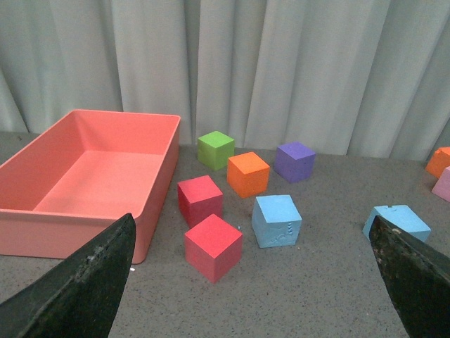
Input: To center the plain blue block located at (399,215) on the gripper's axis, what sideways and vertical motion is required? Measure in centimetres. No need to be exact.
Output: 26 centimetres to the right; 21 centimetres down
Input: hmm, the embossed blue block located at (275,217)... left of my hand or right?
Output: right
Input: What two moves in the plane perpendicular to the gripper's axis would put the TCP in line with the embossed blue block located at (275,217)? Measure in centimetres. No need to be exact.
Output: 7 centimetres to the right; 21 centimetres down
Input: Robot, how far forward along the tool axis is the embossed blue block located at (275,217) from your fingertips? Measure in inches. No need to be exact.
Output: 10 inches
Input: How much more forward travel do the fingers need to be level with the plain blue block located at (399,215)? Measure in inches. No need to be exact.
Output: 10 inches
